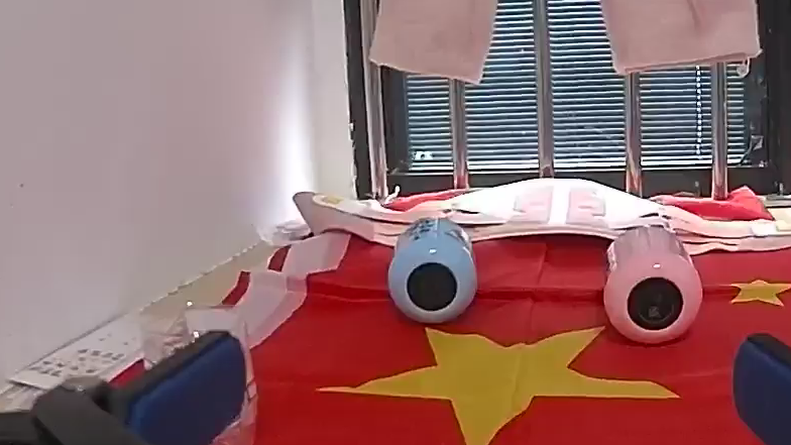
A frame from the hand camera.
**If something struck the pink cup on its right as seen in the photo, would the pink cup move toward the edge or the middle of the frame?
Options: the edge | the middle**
the middle

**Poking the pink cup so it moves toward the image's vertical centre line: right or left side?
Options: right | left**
right

